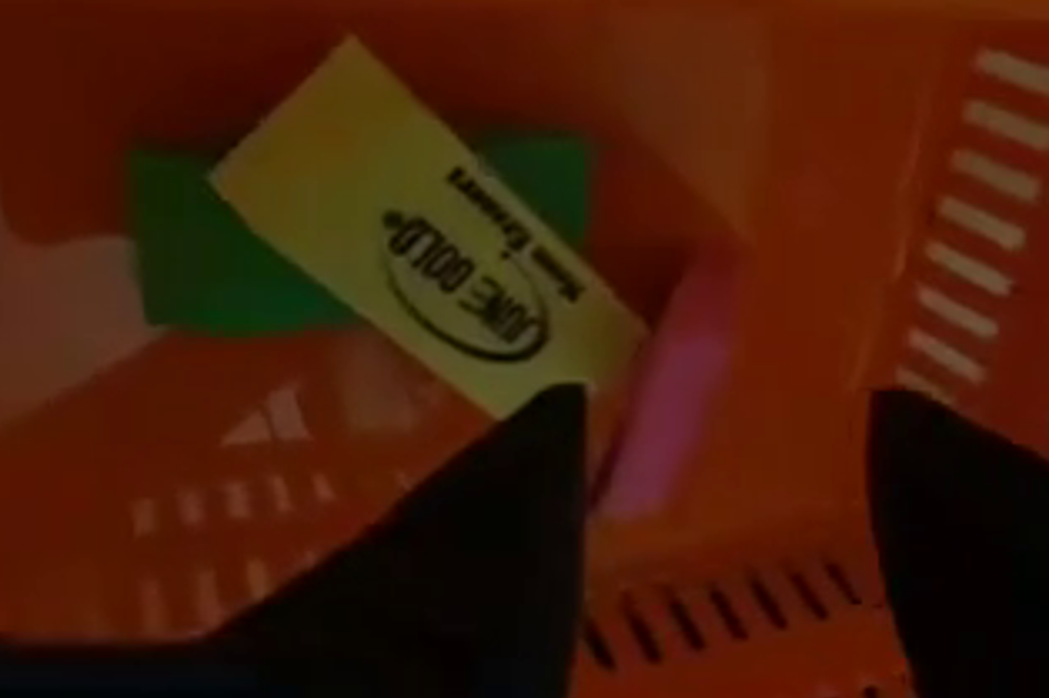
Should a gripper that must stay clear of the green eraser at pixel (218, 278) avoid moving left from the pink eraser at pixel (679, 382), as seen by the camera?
Yes

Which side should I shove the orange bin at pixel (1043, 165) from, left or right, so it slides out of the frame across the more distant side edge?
Right

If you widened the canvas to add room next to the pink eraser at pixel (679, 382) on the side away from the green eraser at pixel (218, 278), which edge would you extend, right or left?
Right

